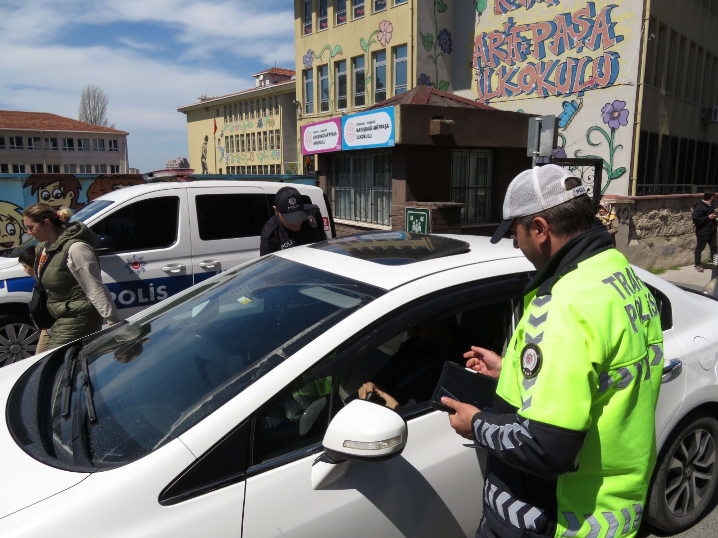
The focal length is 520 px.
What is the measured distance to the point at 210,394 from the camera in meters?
1.75

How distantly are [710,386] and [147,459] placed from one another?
2.51 metres

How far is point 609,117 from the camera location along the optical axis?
13453 millimetres

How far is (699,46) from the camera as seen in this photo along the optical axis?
15562 millimetres

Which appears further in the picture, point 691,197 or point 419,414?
point 691,197

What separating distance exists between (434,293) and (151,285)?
13.5 feet

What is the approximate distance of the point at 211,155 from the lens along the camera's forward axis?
46.7 meters

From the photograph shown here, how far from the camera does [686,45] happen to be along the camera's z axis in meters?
14.8

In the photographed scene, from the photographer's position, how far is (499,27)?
16641 millimetres

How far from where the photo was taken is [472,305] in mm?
2123

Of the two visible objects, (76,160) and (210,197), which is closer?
(210,197)

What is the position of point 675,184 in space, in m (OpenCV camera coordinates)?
(9.37, -2.52, 15.34)

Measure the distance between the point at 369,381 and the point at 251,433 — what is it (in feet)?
1.93

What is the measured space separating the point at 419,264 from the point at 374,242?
22.5 inches

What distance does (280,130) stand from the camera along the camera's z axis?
37.2 m

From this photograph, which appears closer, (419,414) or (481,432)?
(481,432)

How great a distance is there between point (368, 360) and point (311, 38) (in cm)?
2369

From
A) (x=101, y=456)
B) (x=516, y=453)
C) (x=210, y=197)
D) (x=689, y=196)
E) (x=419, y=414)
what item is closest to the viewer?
(x=516, y=453)

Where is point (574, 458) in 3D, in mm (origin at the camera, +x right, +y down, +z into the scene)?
(535, 470, 1286)

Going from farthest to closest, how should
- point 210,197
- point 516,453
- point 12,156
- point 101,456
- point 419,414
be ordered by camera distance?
point 12,156
point 210,197
point 419,414
point 101,456
point 516,453

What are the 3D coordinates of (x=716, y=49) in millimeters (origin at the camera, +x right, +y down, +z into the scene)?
(11628, -7149, 16859)

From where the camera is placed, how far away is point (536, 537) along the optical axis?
1.45m

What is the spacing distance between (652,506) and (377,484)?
1.58 metres
